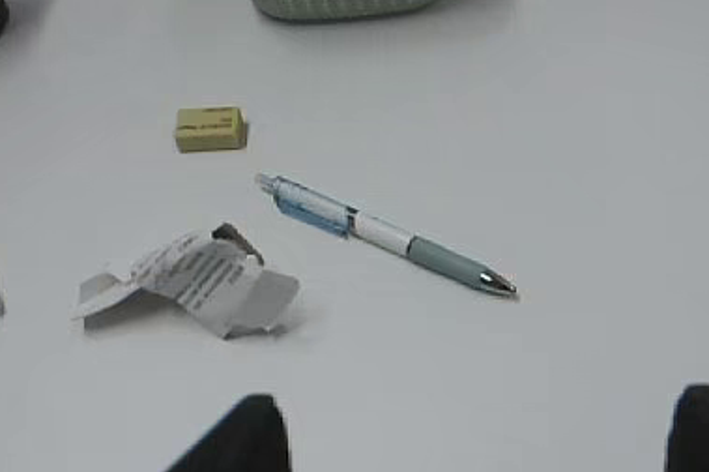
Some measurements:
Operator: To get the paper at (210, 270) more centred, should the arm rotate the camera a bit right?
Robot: no
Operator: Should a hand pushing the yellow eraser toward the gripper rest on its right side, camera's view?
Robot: no
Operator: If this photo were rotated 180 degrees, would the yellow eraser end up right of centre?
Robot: yes
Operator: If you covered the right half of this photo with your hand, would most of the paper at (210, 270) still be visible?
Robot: yes
